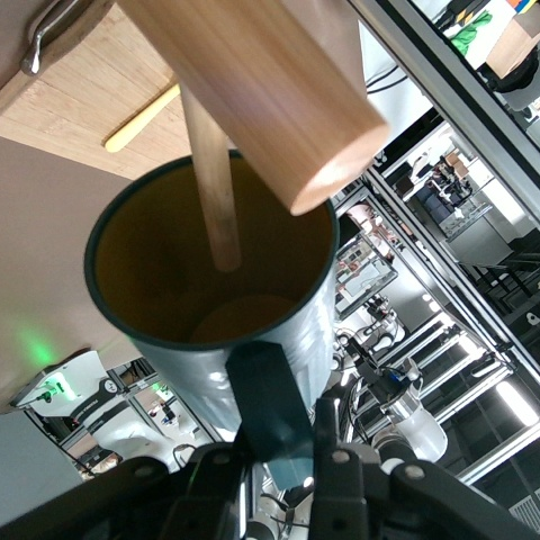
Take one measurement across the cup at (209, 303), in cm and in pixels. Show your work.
Actual size ~ 7.8 cm
Edge pixels: (148, 361), (308, 212)
Size in the image = sqrt((308 - 148)**2 + (361 - 212)**2) = 219 px
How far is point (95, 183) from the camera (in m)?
0.560
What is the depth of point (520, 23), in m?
1.307
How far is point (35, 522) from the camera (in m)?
0.092
